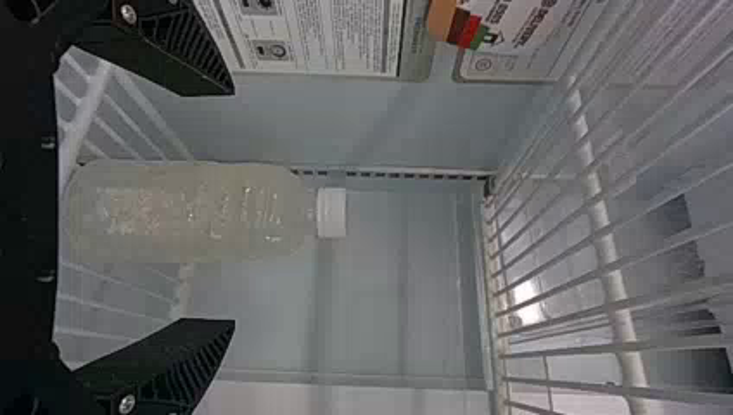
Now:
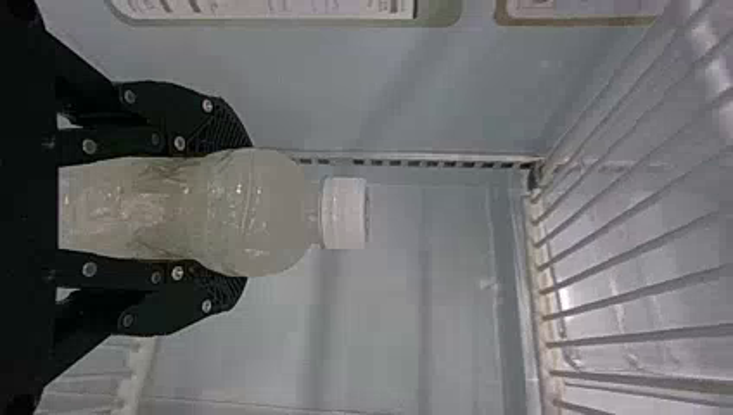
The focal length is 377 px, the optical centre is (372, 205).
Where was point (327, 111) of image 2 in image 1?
[329, 135]
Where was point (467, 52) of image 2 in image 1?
[434, 98]
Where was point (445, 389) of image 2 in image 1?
[419, 353]
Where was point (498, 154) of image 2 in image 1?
[461, 169]
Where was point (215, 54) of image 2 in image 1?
[249, 95]
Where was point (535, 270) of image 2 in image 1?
[488, 259]
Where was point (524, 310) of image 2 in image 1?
[481, 290]
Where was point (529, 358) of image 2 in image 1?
[484, 325]
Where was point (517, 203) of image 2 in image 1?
[476, 206]
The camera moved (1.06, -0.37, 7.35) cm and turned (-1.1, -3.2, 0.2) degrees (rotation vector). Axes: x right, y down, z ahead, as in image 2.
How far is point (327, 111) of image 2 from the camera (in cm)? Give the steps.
Match in image 1: (329, 135)
Lens distortion: small
Corrected for the turn = (329, 135) rotated by (1.1, 3.2, -0.2) degrees = (350, 128)
Shift in x = 350 - 327 = 23 px
Pixels from centre = 350 - 372 = -22 px
Depth = (focal length * move right - pixels from centre * move ahead) / shift = (377 * 1.06 - (-22) * 7.35) / 23 = (399.62 - (-161.7)) / 23 = 561.32 / 23 = 24.4 cm
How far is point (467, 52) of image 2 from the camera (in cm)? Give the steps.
Match in image 1: (434, 98)
Lens distortion: small
Corrected for the turn = (434, 98) rotated by (1.1, 3.2, -0.2) degrees = (456, 89)
Shift in y = 89 - 52 = 37 px
Pixels from centre = 89 - 205 = -116 px
Depth = (focal length * move down - pixels from centre * move ahead) / shift = (377 * (-0.37) - (-116) * 7.35) / 37 = (-139.49 - (-852.6)) / 37 = 713.11 / 37 = 19.3 cm
